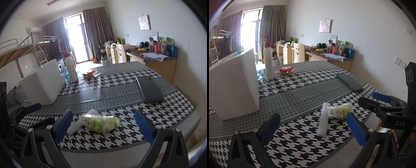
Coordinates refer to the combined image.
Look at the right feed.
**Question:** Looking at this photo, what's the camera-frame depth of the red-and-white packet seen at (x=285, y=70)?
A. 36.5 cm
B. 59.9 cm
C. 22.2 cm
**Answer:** A. 36.5 cm

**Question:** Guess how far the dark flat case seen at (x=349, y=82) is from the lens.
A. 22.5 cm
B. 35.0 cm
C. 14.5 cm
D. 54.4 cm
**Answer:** B. 35.0 cm

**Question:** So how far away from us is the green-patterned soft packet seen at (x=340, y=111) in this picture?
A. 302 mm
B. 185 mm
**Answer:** B. 185 mm

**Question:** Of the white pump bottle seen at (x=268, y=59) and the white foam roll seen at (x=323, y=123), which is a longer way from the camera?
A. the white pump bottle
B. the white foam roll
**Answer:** A. the white pump bottle

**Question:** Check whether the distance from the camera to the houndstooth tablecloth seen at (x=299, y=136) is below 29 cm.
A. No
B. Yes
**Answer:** B. Yes

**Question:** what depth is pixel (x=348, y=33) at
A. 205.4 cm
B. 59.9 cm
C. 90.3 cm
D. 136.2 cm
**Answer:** C. 90.3 cm

